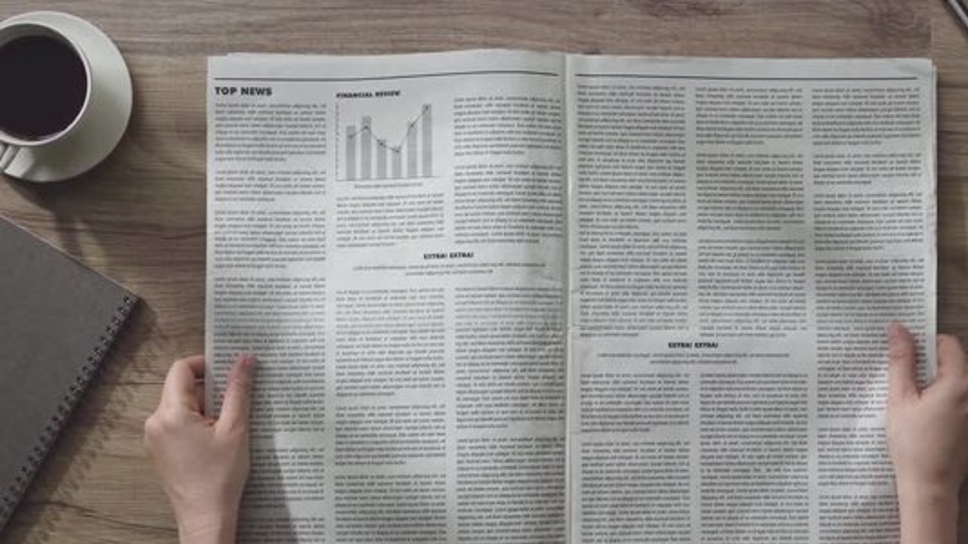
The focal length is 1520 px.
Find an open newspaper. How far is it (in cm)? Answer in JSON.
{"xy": [566, 318], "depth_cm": 120.2}
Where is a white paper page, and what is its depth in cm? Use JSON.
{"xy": [396, 316], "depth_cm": 119.9}
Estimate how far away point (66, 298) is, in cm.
119.4
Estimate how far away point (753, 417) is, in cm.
120.7
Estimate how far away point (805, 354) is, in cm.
120.8
